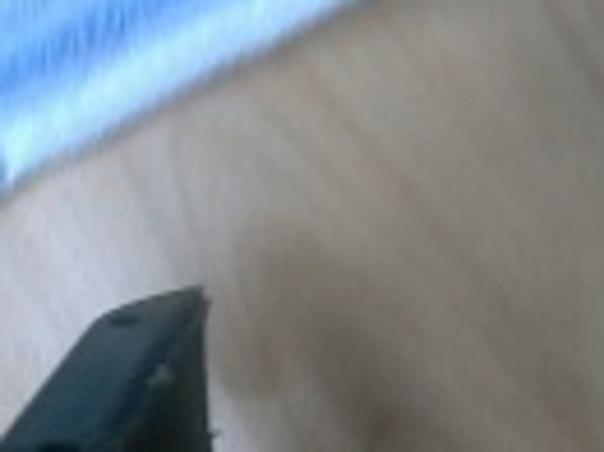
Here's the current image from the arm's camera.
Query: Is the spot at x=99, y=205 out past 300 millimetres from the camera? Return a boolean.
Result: False
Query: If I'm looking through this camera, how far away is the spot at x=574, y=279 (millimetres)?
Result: ~125 millimetres.
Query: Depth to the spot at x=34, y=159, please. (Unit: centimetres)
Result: ~12.8 centimetres.
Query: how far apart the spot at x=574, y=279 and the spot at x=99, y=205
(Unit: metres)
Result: ~0.060 metres.
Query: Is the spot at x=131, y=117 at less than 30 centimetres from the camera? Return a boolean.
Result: True
